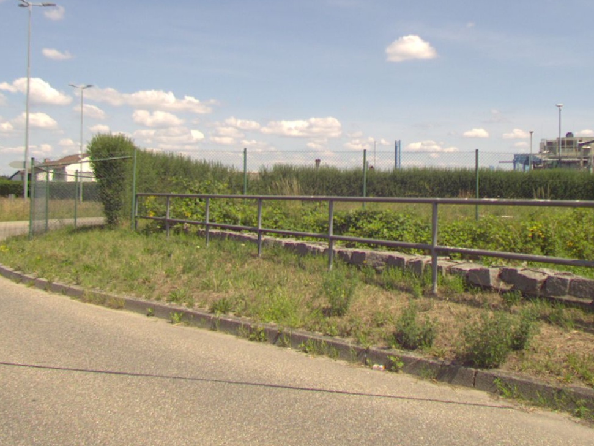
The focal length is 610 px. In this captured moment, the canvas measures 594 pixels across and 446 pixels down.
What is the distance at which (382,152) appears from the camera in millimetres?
14932

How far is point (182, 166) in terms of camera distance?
2415cm

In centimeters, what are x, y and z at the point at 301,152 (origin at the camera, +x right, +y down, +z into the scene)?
(11, -167, 1484)

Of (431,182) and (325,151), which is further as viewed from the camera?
(431,182)

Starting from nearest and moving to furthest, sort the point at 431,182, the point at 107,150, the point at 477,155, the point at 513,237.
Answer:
the point at 513,237, the point at 477,155, the point at 107,150, the point at 431,182

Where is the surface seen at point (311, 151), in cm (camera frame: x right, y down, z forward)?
(37, -172, 1482)

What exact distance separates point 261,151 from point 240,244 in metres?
4.66

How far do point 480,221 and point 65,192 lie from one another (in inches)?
2303

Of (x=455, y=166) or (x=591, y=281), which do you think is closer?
(x=591, y=281)

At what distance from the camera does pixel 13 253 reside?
12.3m

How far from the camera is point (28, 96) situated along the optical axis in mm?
29589

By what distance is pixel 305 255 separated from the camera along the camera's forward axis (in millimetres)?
9113

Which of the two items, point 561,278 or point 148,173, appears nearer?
point 561,278

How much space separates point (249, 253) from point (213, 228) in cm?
398

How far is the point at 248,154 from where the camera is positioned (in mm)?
14939

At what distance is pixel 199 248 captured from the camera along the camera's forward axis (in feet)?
35.1

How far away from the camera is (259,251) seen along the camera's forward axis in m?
9.88

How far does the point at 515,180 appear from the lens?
105ft

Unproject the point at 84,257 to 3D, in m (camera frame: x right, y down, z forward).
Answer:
(-3.93, 0.60, 11.53)

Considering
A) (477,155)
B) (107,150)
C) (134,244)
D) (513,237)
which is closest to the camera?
(134,244)

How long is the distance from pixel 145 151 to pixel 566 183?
71.1 feet

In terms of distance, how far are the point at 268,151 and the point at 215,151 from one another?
4.27 feet

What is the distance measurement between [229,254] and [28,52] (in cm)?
2442
